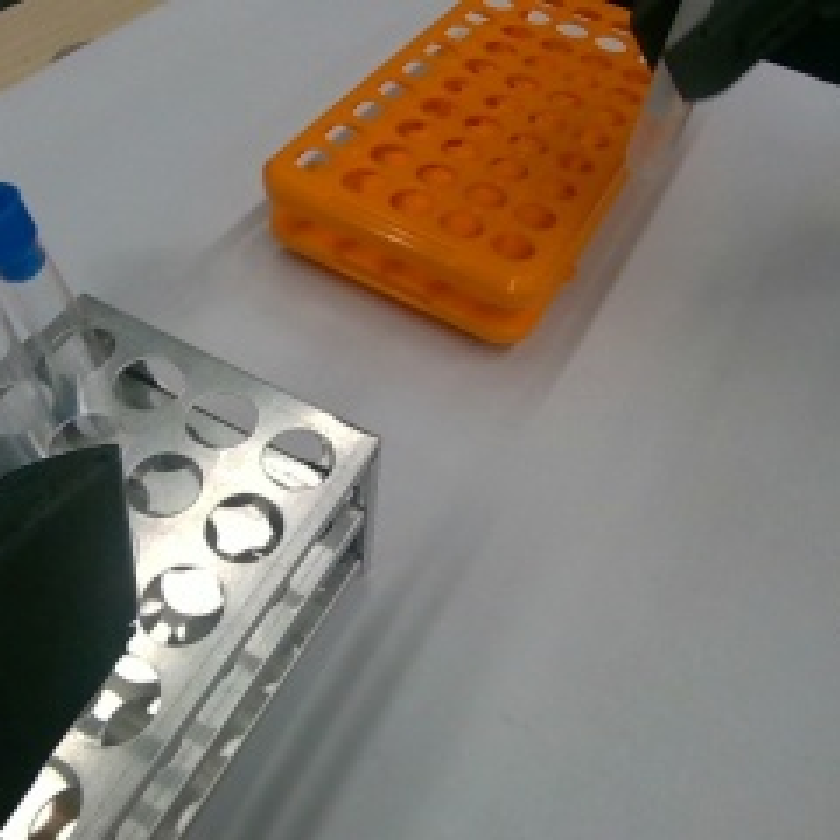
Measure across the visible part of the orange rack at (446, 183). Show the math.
Actual span ≈ 12.4 cm
Edges: (362, 84), (609, 202)
Apparent span = √((609 − 362)² + (202 − 84)²) = 274 px
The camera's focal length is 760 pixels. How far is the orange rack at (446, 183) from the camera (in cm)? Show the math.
Depth = focal length × actual span / apparent span = 760 × 12.4 / 274 = 34.4 cm
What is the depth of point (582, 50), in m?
0.388
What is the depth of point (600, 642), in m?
0.254
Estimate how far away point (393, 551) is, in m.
0.265
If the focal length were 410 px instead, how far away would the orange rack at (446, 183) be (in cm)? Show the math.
Depth = focal length × actual span / apparent span = 410 × 12.4 / 274 = 18.6 cm
